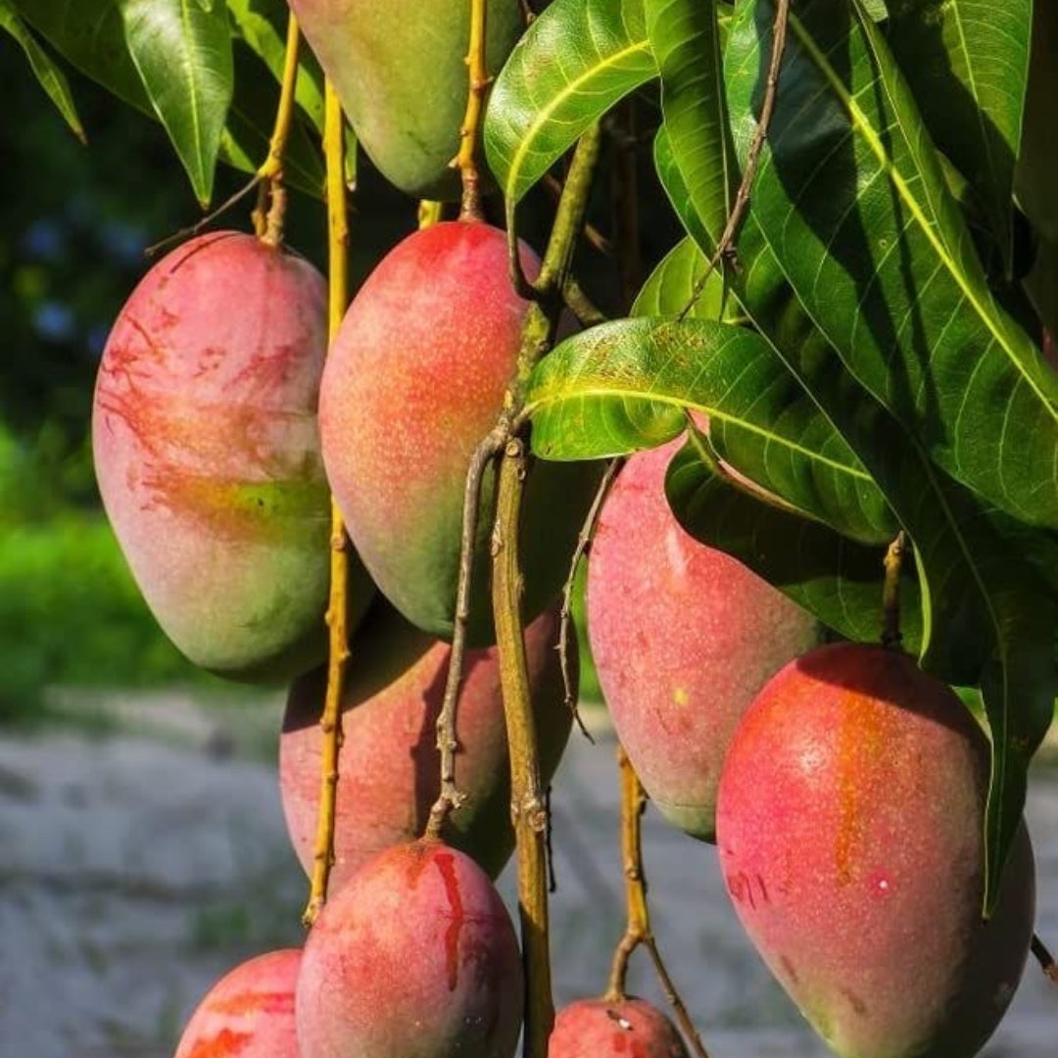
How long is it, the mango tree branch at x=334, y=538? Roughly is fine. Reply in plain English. From one end to the other, the mango tree branch at x=334, y=538 is roughly 24 cm.
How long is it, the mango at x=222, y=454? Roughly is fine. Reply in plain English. From one end to the other, the mango at x=222, y=454 is roughly 13 cm.
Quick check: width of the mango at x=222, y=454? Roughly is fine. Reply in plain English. The mango at x=222, y=454 is approximately 7 cm in width.
